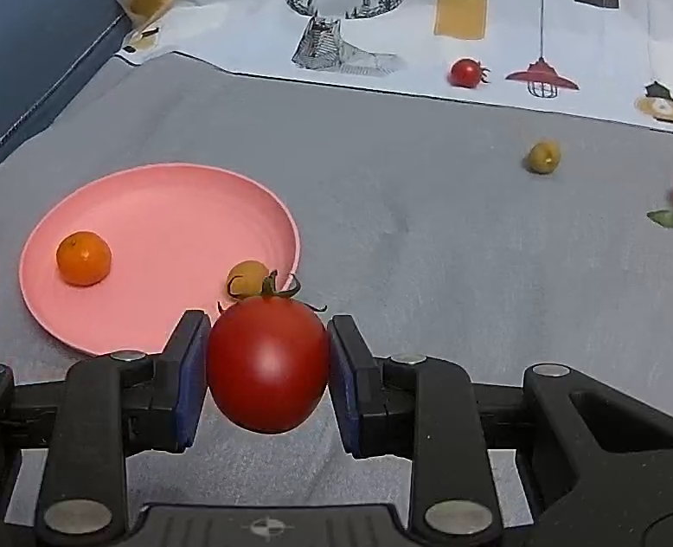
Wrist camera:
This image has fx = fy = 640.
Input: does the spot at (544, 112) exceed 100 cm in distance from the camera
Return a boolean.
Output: false
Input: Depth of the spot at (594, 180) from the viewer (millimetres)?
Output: The spot at (594, 180) sits about 538 mm away.
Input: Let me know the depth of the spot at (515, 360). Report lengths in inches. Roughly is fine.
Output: Depth: 16 in.
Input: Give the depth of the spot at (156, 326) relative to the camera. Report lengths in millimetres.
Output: About 417 mm from the camera.
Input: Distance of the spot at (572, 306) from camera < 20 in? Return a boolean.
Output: true
